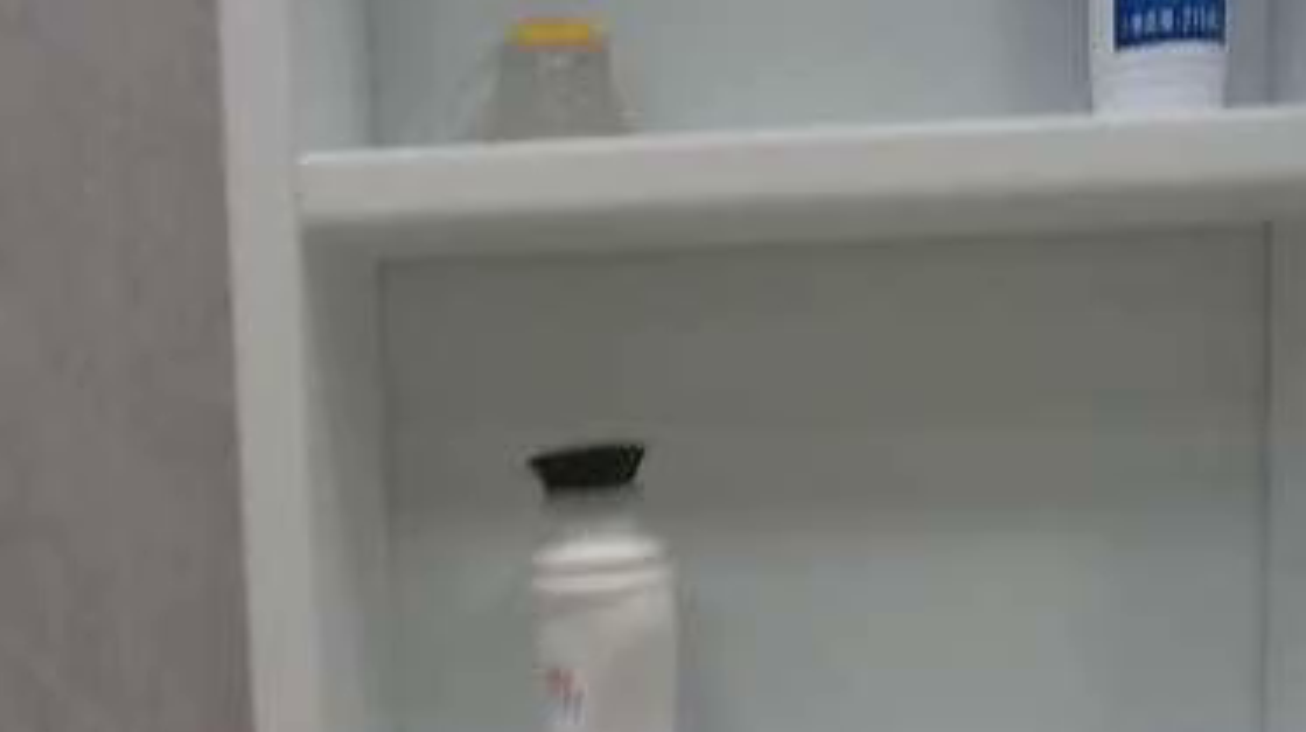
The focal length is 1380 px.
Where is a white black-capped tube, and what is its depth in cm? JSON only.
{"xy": [600, 716], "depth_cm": 36.1}
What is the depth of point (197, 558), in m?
0.45
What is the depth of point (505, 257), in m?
0.43
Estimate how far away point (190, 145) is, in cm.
44.3
